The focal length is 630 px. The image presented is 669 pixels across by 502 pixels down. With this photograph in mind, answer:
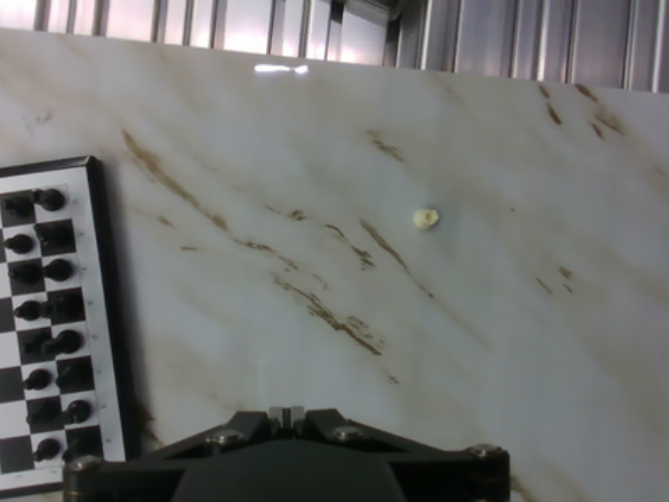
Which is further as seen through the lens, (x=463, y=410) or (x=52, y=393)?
(x=463, y=410)

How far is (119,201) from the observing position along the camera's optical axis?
16.55 inches

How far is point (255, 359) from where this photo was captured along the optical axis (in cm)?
42.5

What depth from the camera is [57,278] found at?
39.8cm

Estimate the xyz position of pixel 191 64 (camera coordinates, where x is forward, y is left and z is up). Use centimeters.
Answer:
(42.5, 9.8, 12.7)

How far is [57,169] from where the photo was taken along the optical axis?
404 millimetres

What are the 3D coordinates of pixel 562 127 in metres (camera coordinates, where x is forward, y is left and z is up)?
(0.440, -0.155, 0.084)

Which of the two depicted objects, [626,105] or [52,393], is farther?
[626,105]

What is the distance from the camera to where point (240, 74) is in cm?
42.7

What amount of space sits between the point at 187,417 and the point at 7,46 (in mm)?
279

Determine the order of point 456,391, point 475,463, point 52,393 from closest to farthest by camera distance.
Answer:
point 475,463 → point 52,393 → point 456,391

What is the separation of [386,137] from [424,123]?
0.090 ft

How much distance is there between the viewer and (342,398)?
16.85 inches

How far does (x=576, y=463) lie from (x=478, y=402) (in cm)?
7.7

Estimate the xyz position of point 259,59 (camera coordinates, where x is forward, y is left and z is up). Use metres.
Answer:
(0.428, 0.051, 0.131)

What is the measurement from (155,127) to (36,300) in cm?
13.8

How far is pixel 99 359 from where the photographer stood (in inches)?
15.92

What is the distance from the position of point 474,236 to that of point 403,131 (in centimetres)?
8.6

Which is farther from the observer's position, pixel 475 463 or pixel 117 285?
pixel 117 285

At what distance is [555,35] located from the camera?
44.4 centimetres

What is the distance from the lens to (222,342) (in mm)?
424

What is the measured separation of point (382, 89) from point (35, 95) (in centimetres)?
23.6

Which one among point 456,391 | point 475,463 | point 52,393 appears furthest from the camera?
point 456,391
